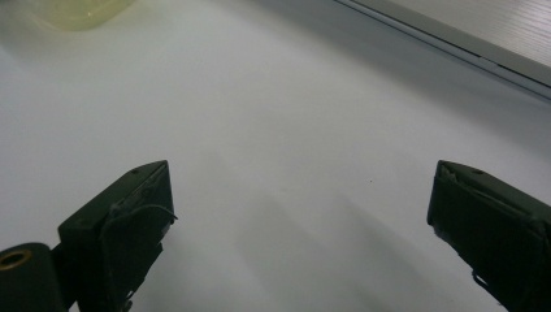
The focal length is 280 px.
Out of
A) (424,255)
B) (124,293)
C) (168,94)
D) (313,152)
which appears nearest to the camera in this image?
(124,293)

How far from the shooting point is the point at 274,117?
15.6 cm

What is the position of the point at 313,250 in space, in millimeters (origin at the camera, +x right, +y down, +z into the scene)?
(17, 40, 119)

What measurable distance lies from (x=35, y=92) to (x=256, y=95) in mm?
141

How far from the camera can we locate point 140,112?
16.3cm

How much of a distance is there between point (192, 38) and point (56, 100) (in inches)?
3.70

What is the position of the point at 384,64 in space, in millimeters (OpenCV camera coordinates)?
(67, -57, 172)

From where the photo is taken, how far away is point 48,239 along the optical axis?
5.05 inches

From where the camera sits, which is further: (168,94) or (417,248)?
(168,94)

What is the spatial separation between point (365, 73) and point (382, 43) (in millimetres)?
30

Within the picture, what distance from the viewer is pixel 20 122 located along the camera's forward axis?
0.165 m

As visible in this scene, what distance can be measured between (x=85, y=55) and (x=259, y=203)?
0.166 m

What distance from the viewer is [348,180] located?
135 millimetres

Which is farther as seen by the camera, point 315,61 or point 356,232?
point 315,61

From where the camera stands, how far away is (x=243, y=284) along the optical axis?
11.4cm

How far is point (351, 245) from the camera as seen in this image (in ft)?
0.393

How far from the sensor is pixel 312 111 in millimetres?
157

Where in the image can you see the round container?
(78, 11)
